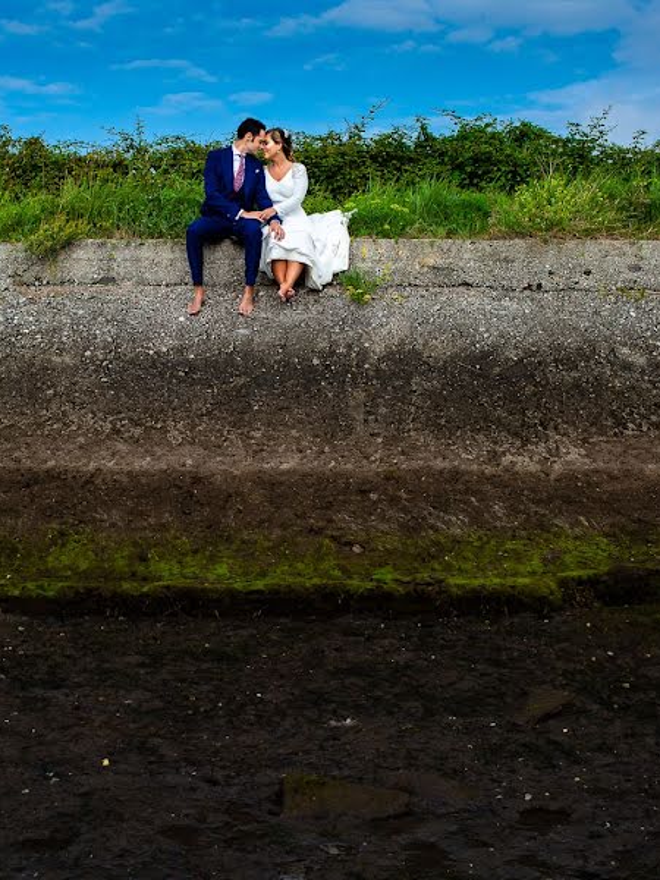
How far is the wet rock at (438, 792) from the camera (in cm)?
425.8
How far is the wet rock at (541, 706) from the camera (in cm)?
493.4
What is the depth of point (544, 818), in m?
4.055
